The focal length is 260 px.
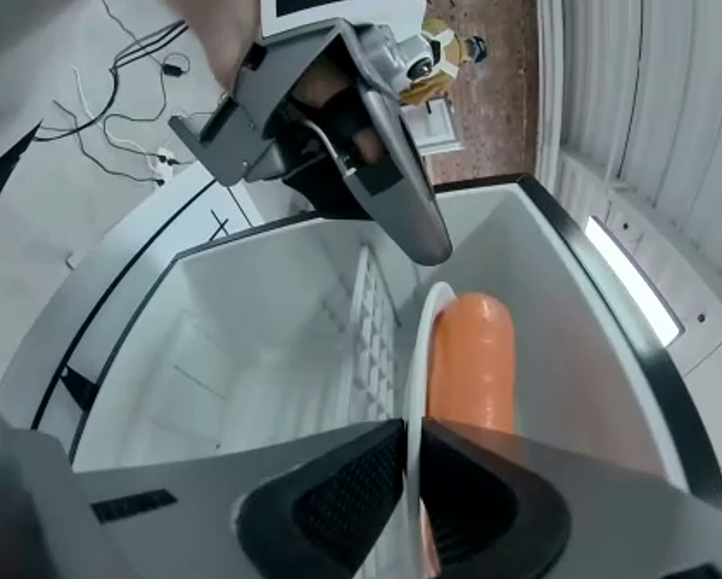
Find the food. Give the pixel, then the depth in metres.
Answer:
[474, 360], 0.118 metres

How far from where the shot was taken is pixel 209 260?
0.997 feet

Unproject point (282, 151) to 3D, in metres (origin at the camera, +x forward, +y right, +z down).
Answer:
(0.147, -0.049, -0.082)

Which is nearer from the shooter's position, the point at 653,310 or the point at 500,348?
the point at 500,348

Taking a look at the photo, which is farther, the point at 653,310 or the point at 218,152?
the point at 653,310

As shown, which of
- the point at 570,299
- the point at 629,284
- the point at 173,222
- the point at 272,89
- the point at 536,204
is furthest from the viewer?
the point at 629,284

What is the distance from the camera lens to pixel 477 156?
2.544 meters

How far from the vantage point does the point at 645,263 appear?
133.6 cm

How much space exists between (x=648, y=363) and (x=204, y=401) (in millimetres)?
448

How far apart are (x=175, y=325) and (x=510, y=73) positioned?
3.132 metres

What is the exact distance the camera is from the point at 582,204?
196.8 cm

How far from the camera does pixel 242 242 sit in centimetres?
28.2

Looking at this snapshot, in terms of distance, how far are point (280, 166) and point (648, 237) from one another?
7.346 ft

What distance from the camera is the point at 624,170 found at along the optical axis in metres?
1.368

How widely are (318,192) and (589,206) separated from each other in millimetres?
2877

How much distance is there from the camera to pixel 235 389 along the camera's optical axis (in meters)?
0.370

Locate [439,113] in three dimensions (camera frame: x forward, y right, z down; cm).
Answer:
(164.0, 53.0, -129.9)

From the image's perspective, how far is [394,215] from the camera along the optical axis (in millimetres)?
138
